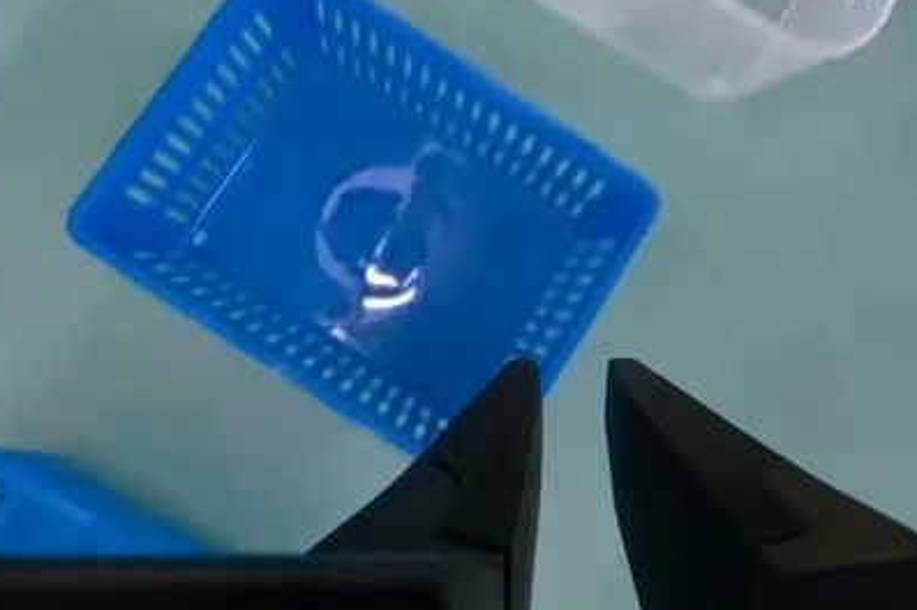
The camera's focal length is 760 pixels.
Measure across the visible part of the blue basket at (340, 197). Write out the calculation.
Physical span: about 15.4 cm
Edges: (165, 84), (572, 348)
Span in pixels = sqrt((572 - 165)^2 + (348 - 84)^2) = 485 px
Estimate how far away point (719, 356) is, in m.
0.309
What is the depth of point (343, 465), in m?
0.285
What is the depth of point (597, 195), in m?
0.271
